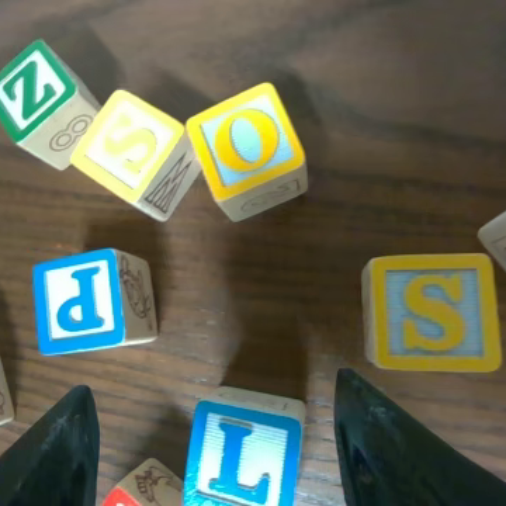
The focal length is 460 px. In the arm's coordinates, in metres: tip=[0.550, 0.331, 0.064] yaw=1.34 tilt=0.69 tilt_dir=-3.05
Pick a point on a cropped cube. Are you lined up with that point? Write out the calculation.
Cropped cube: at (429, 297)
Going straight down, the gripper lands at: (232, 402)
Gap right in the picture ≈ 0.053 m
Gap up in the picture ≈ 0.029 m
Picture right, in the arm's axes = (cos(yaw), sin(yaw)) = (cos(1.34), sin(1.34)) = (0.229, 0.973)
Picture up, in the arm's axes = (-sin(yaw), cos(yaw)) = (-0.973, 0.229)
Move = gap right · picture right + gap up · picture up = 0.053 · (0.229, 0.973) + 0.029 · (-0.973, 0.229) = (-0.016, 0.058) m
Goal = tip + move = (0.550, 0.331) + (-0.016, 0.058) = (0.534, 0.389) m
Distance to move = √((-0.016)² + 0.058²) = 0.060 m
Lined up (within 0.02 m)? 0.060 ≥ 0.02, so no
